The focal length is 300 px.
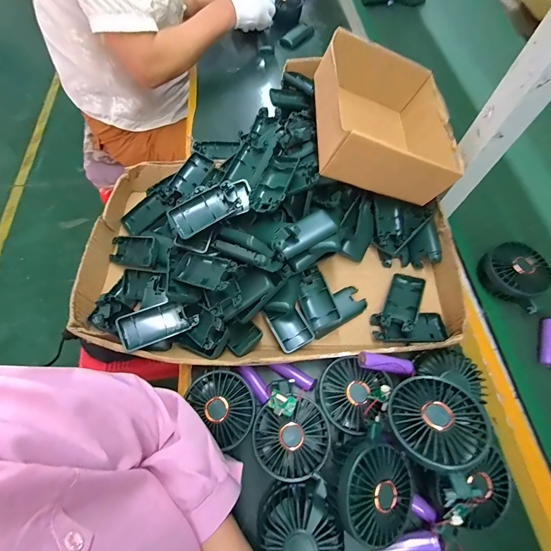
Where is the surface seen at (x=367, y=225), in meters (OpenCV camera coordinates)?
(0.142, -0.076, 0.456)

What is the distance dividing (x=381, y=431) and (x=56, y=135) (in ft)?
6.216

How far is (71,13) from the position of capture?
60.1 centimetres

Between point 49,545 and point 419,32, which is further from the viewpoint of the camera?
point 419,32

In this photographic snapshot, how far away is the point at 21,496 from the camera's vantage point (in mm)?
160

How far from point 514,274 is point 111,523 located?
1.747ft

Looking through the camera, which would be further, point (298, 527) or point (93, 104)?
point (93, 104)

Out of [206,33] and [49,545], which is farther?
[206,33]

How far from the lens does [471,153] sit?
37.9 cm

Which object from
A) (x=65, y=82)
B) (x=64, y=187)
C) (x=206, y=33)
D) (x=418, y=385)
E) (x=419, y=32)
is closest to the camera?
(x=418, y=385)

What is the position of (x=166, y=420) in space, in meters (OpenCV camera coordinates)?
(-0.118, 0.157, 0.323)

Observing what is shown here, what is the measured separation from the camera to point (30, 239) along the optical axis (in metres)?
1.319

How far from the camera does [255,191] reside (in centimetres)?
41.1

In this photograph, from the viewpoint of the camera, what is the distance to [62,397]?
20.1 centimetres

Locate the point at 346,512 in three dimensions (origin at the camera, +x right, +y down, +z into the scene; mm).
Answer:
(64, 212, 265)

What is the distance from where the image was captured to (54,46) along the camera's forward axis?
0.633 m

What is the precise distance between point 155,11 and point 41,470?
798 millimetres

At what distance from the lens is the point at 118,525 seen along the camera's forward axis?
0.216 metres

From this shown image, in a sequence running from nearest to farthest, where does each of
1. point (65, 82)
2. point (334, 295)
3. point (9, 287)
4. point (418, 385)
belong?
point (418, 385)
point (334, 295)
point (65, 82)
point (9, 287)

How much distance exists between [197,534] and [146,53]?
0.758 m

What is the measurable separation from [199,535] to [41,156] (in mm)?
1788

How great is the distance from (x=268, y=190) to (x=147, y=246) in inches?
7.90

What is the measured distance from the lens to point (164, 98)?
76.2 cm
